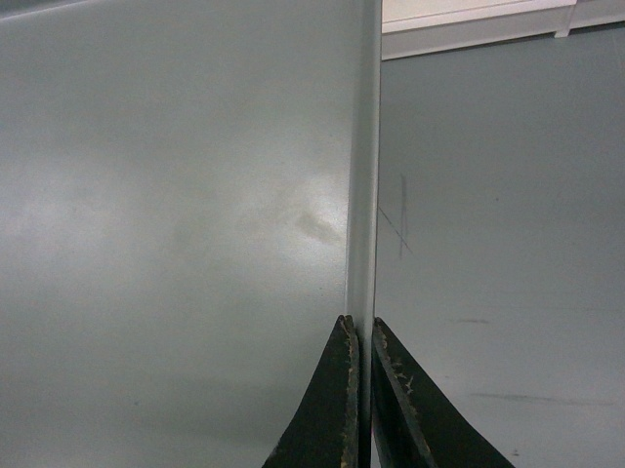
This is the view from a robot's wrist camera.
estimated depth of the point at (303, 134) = 12.6 cm
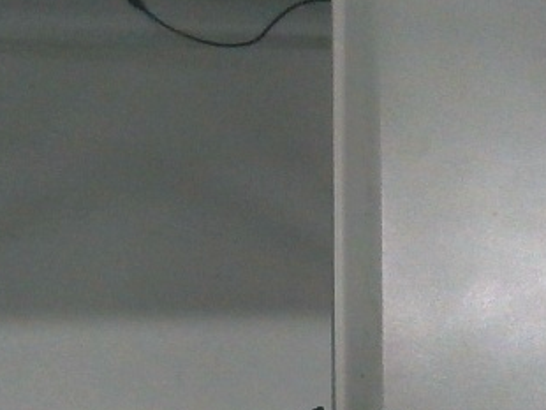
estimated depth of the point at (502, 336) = 10.9 cm
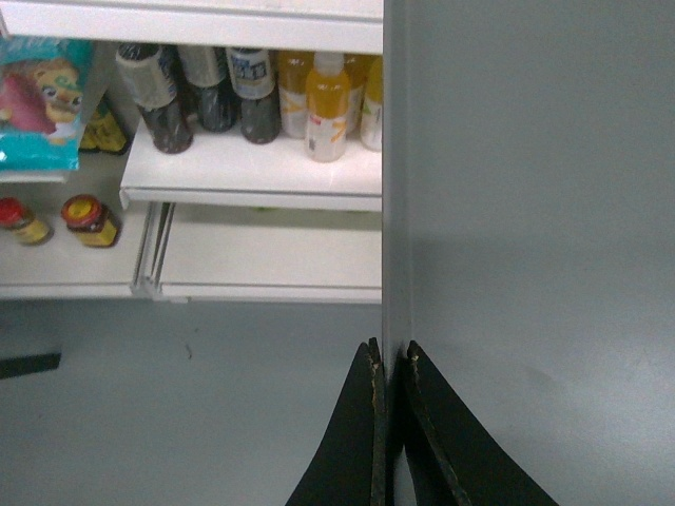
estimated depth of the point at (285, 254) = 86.8 cm
